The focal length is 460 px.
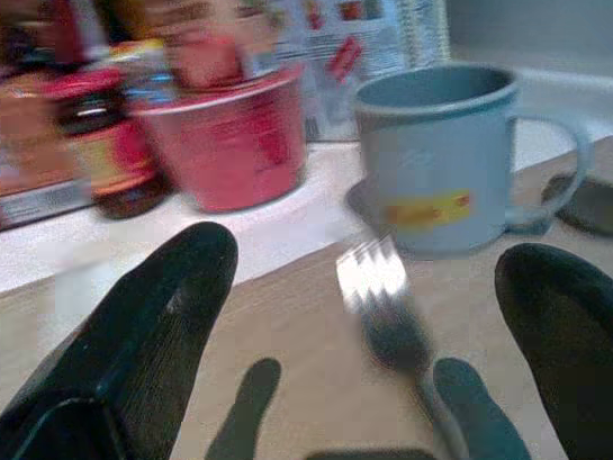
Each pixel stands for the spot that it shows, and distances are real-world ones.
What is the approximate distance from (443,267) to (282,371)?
9.4cm

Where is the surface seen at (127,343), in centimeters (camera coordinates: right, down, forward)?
(-2.4, 1.5, 6.3)

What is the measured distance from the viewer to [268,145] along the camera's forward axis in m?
0.32

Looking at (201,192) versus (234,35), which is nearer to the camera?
(234,35)

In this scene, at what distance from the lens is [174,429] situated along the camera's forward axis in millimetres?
77

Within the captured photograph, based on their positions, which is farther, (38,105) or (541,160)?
(38,105)

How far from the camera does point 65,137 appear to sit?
0.34 metres

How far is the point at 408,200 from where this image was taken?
8.87 inches

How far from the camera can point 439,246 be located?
23.3 centimetres

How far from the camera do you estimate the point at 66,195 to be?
1.285ft

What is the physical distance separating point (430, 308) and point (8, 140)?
0.34 m

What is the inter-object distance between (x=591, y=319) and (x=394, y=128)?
5.93 inches

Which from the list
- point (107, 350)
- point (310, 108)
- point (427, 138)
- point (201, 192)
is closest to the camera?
point (107, 350)

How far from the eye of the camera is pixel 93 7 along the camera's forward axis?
35.8cm

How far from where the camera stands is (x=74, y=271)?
30.3 cm

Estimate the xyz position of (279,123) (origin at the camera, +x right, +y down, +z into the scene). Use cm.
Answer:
(-1.8, -7.5, 32.0)

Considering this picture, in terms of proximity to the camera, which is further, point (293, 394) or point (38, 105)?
point (38, 105)

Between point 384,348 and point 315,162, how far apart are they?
23.6cm

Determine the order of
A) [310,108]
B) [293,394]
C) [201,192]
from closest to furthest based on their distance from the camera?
[293,394] < [201,192] < [310,108]

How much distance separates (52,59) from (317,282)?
0.939ft

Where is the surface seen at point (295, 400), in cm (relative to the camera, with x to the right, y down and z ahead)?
(-0.4, 6.4, 17.2)

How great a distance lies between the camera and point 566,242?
0.721 feet

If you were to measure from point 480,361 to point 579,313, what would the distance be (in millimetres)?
106
